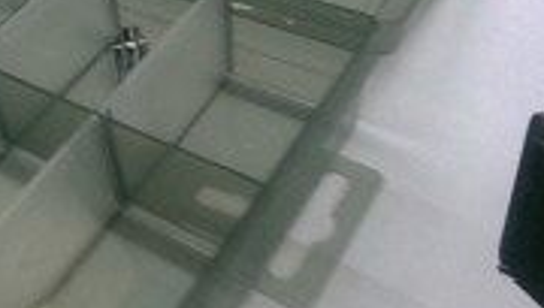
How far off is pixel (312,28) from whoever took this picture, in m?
0.203 metres from the camera.
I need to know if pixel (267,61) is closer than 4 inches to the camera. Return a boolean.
False
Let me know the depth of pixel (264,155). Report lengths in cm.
21.0 centimetres or so.
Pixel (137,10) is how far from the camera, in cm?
That's 23.3 centimetres.
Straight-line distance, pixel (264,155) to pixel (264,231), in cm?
About 5.4 centimetres apart.
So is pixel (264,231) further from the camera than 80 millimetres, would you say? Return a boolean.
True
